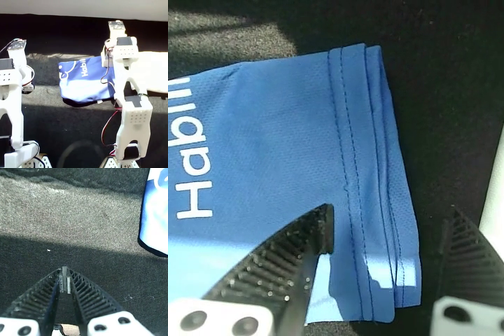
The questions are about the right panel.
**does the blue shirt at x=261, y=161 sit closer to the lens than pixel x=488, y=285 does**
no

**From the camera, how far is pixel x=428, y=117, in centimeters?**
17.0 centimeters

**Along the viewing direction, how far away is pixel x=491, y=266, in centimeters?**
9.6 centimeters

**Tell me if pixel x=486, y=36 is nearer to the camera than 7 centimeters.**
no

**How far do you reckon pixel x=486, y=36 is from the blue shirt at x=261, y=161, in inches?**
5.1 inches

